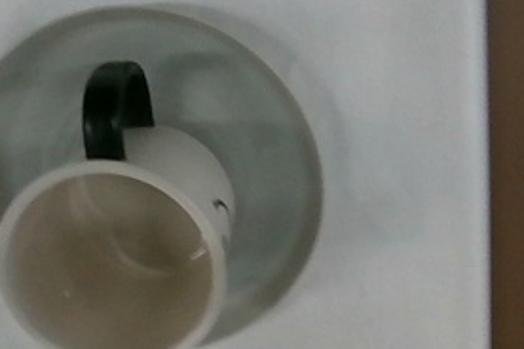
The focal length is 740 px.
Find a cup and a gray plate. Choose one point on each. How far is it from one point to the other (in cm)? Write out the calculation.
Cup: at (109, 245), depth ≈ 37.5 cm
Gray plate: at (215, 91), depth ≈ 35.9 cm
Offset in the image plane ≈ 9.6 cm
Depth offset = 37.5 − 35.9 = 1.6 cm
Straight-line distance = √(offset in the image plane² + depth offset²) = √(9.6² + 1.6²) = 9.7 cm
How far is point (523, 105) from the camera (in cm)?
37.0
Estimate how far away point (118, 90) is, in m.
0.31
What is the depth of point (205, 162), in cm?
36.3
